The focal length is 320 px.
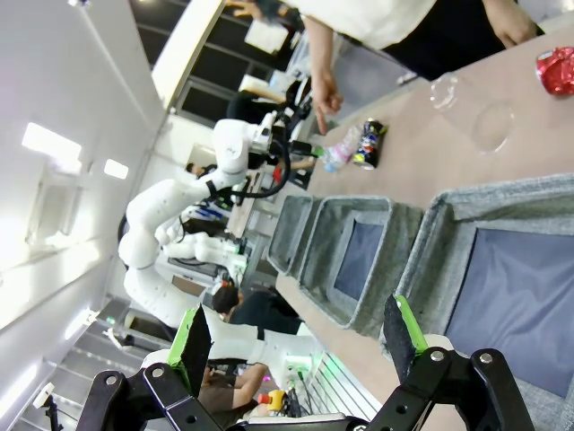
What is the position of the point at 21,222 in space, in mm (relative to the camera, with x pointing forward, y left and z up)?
(2029, 2122, 16)

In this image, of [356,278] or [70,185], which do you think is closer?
[356,278]

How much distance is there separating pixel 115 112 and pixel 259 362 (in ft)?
11.636

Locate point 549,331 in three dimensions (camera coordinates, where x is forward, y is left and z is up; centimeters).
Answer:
(23.4, -25.9, -10.6)

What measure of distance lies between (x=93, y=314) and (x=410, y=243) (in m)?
4.934

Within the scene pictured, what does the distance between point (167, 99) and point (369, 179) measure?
523.5cm

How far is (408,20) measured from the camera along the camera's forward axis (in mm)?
546

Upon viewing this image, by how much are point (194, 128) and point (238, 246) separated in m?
3.566

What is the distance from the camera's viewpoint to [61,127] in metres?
2.294

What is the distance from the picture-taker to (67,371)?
2.865 meters

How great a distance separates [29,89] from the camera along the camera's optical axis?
1.612 meters

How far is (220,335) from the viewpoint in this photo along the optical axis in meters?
0.903

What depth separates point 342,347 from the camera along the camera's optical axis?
614mm

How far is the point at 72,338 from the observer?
3.418m

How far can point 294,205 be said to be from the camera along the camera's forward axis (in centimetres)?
107.9

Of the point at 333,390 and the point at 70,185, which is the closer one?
the point at 333,390

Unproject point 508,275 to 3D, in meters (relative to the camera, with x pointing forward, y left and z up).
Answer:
(0.309, -0.254, -0.058)

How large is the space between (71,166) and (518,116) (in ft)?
11.210

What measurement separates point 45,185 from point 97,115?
1021 millimetres

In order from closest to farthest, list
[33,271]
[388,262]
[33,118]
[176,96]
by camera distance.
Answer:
[388,262] → [33,118] → [33,271] → [176,96]

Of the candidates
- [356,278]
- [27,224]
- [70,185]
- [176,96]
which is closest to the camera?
[356,278]

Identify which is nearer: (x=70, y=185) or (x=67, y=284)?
(x=70, y=185)

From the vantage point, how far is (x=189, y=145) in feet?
18.045
